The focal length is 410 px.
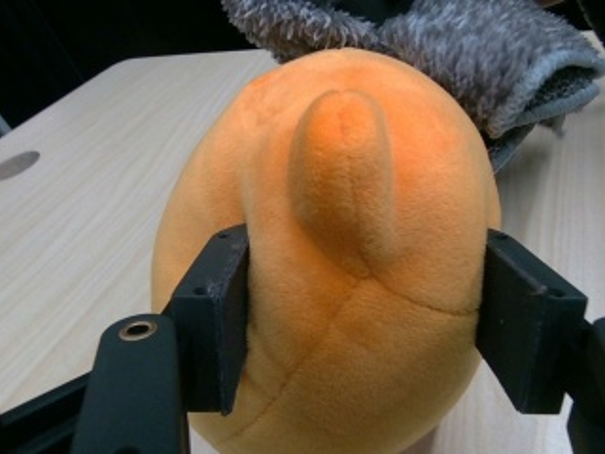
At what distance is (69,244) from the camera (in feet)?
0.958

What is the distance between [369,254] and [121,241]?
245 mm

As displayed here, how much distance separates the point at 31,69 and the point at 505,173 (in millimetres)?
1949

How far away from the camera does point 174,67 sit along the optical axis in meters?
0.515

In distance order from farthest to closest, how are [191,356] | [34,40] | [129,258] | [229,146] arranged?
1. [34,40]
2. [129,258]
3. [229,146]
4. [191,356]

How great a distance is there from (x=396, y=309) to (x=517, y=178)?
0.199m

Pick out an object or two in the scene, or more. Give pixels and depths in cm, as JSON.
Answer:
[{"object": "plush", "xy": [337, 218], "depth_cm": 7.6}]

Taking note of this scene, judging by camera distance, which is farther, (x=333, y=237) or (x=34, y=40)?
(x=34, y=40)

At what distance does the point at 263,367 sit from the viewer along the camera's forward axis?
0.276 ft

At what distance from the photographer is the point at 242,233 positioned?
0.091m

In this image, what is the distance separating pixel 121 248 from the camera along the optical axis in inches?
10.86

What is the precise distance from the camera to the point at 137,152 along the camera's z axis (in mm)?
371

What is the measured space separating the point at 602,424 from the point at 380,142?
57 millimetres

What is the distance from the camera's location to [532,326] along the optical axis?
68 mm

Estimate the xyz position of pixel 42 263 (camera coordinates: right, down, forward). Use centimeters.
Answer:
(-17.5, 2.5, 28.4)

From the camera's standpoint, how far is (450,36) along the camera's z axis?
147 millimetres

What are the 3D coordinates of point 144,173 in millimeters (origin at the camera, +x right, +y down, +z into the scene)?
(-128, -44, 340)

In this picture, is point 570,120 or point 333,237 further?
point 570,120
